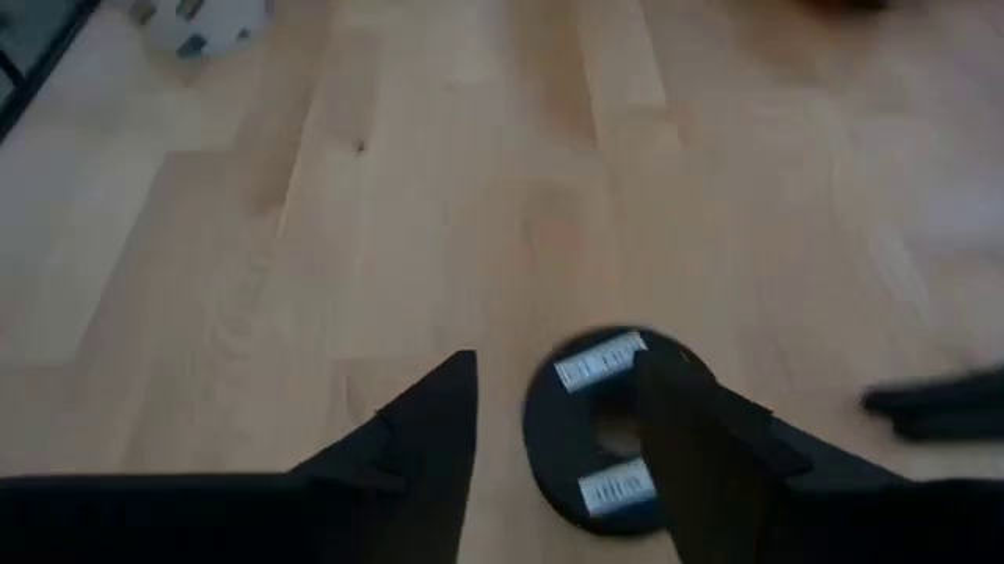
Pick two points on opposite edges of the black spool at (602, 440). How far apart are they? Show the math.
Physical size ~ 6.9 cm
Edges: (575, 524), (639, 327)
Apparent size = sqrt((639 - 575)**2 + (524 - 327)**2) = 207 px
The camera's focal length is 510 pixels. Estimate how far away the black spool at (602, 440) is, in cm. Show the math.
Depth = focal length * physical size / apparent size = 510 * 6.9 / 207 = 17.0 cm
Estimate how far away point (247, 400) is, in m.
0.219
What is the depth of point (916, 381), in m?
0.197
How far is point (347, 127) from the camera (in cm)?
30.3
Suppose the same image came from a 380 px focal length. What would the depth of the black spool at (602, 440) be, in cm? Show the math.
Depth = focal length * physical size / apparent size = 380 * 6.9 / 207 = 12.7 cm
